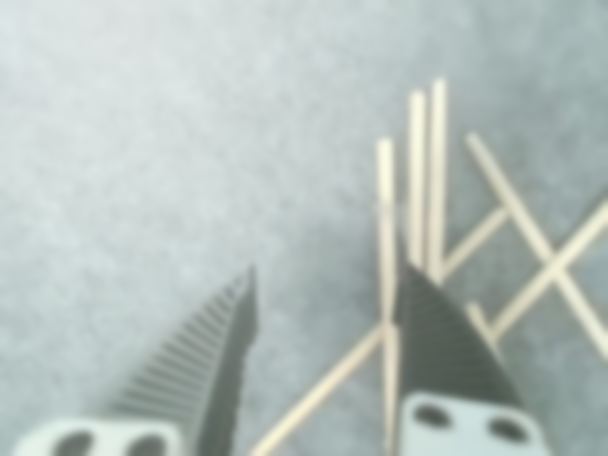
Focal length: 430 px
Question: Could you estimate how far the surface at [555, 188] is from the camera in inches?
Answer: Approx. 6.8 inches.

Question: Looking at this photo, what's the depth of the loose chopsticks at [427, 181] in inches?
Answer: Approx. 6.7 inches.

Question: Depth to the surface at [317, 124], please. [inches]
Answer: Approx. 6.6 inches.

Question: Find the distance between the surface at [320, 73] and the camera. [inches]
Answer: Approx. 6.4 inches.

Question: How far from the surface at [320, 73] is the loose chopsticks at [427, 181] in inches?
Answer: Approx. 2.3 inches.

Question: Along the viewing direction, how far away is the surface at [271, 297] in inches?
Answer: Approx. 6.9 inches.

